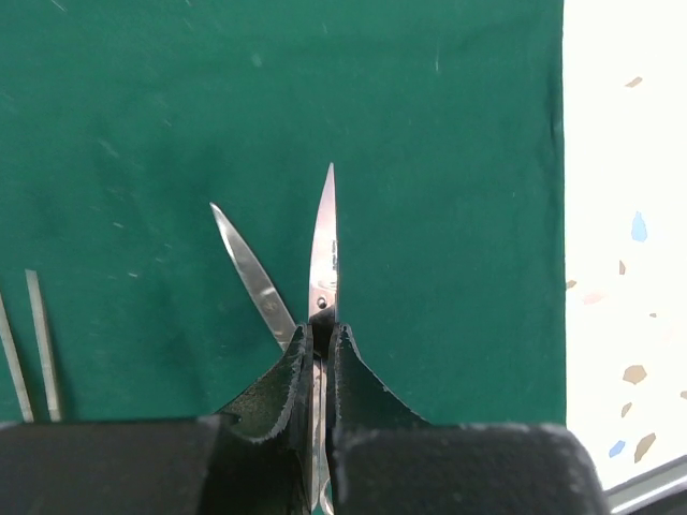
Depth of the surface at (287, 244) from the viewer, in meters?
The surface at (287, 244) sits about 0.174 m away.
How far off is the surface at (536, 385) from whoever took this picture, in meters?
Roughly 0.238 m.
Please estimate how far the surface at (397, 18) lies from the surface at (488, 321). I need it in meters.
Roughly 0.146 m.
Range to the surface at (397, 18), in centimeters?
Estimated at 16.1 cm.
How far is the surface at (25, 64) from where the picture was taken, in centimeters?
Its depth is about 13.2 cm.
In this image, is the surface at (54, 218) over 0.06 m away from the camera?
Yes.
